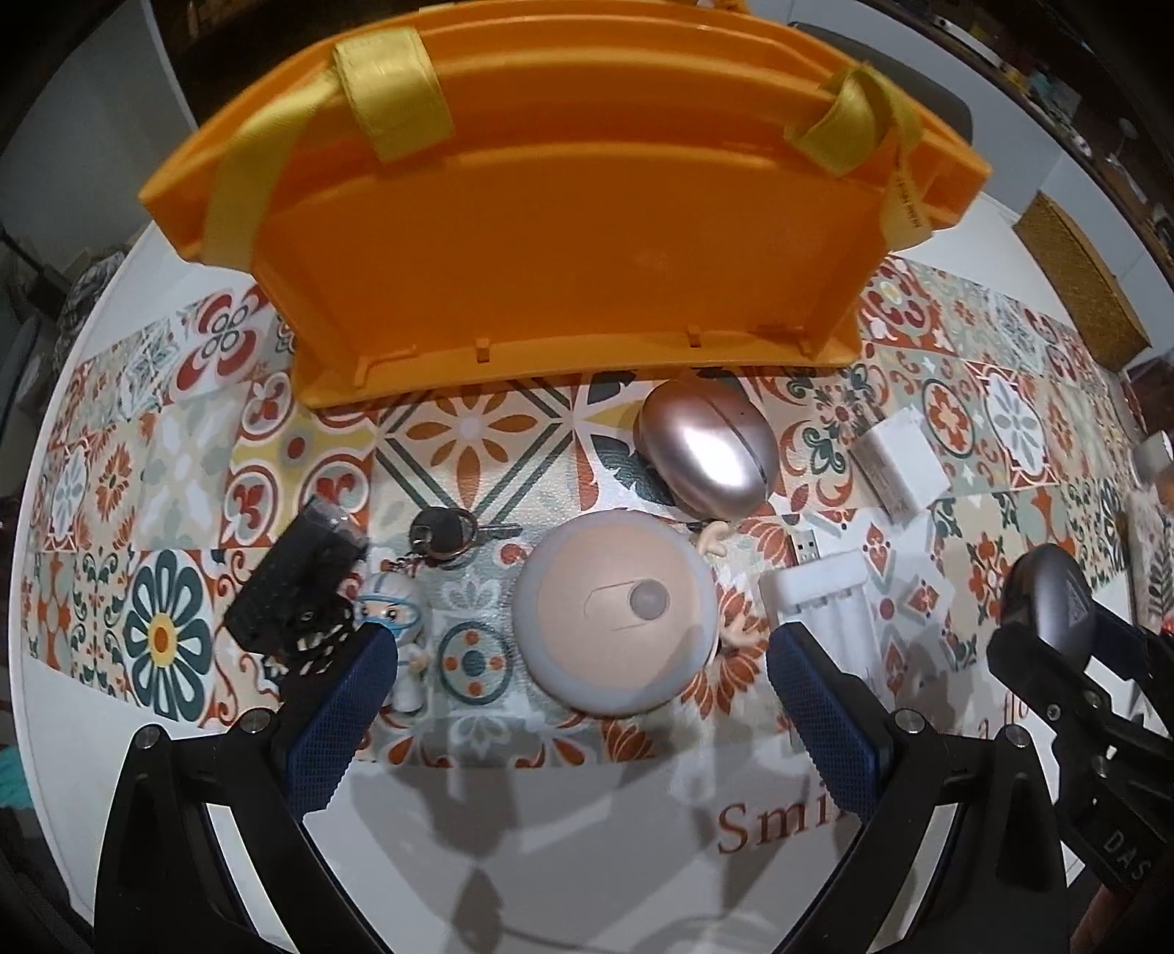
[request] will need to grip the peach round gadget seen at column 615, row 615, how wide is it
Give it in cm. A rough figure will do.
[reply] 7 cm.
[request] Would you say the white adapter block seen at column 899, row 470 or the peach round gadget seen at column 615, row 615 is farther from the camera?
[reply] The white adapter block.
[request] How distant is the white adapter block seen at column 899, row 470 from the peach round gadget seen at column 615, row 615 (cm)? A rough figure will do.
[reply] 15 cm.
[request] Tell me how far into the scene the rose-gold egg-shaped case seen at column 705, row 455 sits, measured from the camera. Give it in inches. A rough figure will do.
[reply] 6 in.
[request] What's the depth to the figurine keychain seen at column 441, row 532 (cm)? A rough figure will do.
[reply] 17 cm.
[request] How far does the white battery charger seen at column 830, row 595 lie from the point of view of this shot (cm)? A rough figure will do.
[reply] 16 cm.
